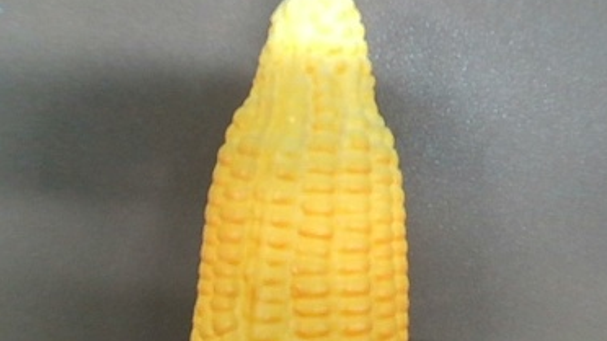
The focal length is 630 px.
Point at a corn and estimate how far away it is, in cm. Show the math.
Pixel: (299, 318)
Edge pixels: (201, 259), (405, 259)
Span in the image = 405 − 201 = 204 px
Actual span ≈ 4.0 cm
Depth = focal length × actual span ÷ span in the image = 630 × 4.0 ÷ 204 = 12.4 cm
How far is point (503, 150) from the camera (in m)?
0.161
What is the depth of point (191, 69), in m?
0.157
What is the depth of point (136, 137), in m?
0.158
